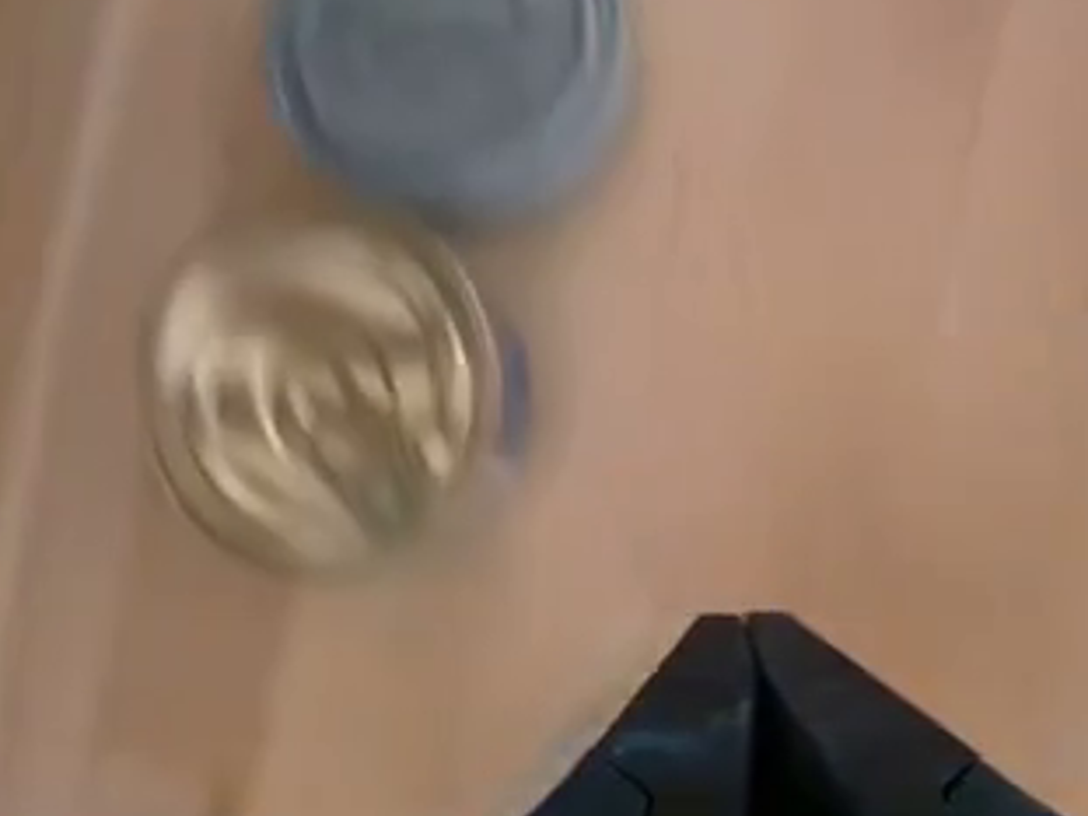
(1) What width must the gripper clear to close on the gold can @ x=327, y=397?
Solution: 3.1 inches
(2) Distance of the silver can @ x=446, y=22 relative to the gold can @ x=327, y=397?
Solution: 3.6 inches
